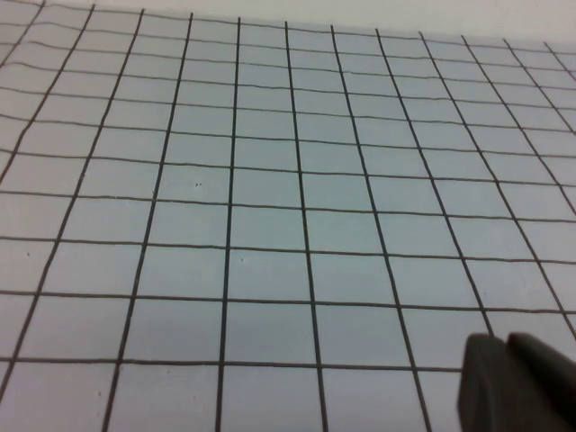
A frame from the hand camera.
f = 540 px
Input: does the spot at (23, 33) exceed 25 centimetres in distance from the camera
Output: yes
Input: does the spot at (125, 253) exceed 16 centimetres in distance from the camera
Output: yes
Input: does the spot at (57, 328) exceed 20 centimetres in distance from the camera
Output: yes
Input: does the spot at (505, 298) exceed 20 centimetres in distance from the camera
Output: yes
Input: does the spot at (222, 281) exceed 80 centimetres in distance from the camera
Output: no
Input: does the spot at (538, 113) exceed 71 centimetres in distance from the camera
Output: no
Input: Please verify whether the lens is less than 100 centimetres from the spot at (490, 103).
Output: yes
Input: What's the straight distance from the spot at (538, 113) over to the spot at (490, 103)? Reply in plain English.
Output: Straight line: 5.0 centimetres.
